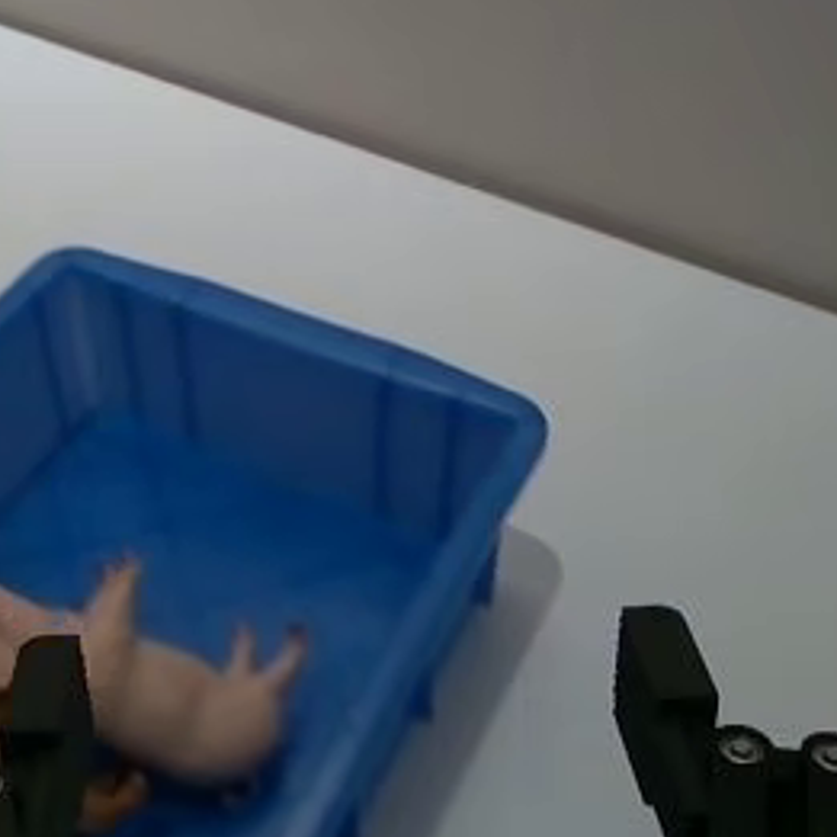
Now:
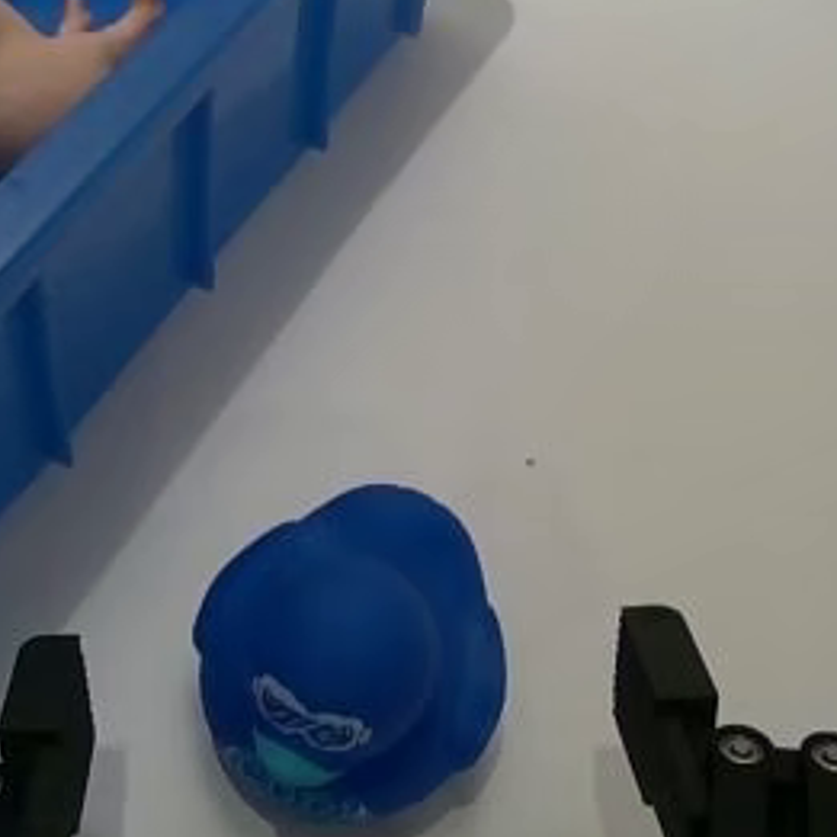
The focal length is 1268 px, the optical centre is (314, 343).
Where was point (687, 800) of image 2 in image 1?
on the gripper
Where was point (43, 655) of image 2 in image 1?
on the gripper
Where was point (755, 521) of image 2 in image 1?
out of view
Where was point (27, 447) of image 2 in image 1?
out of view
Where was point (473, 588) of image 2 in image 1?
out of view
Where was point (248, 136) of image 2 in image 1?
[379, 749]
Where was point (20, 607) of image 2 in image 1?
out of view
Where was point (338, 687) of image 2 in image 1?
out of view
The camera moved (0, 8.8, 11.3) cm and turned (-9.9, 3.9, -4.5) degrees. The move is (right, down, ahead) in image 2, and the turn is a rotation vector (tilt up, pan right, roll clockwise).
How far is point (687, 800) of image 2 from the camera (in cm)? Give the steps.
In image 1: it moves with the camera, so can't triangulate
Depth by eye ≈ 15.0 cm
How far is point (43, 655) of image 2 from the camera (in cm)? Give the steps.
In image 1: it moves with the camera, so can't triangulate
Depth by eye ≈ 16.6 cm
